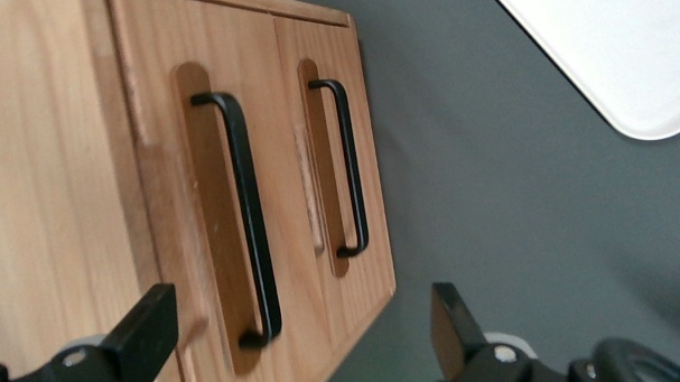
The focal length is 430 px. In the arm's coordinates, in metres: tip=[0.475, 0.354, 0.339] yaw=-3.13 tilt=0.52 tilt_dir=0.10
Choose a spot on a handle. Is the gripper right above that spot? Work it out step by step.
Handle: pixel (238, 139)
Where the gripper would land: (484, 140)
Error right in the image ≈ -0.098 m
Error up in the image ≈ 0.036 m
Image right, in the arm's axes = (cos(yaw), sin(yaw)) = (cos(-3.13), sin(-3.13)) = (-1.000, -0.012)
Image up, in the arm's axes = (-sin(yaw), cos(yaw)) = (0.012, -1.000)
Move = error right × image right + error up × image up = -0.098 × (-1.000, -0.012) + 0.036 × (0.012, -1.000) = (0.098, -0.035) m
Goal = tip + move = (0.475, 0.354) + (0.098, -0.035) = (0.573, 0.319) m
Distance to move = √(0.098² + (-0.035)²) = 0.104 m
Lined up (within 0.02 m)? 0.104 ≥ 0.02, so no
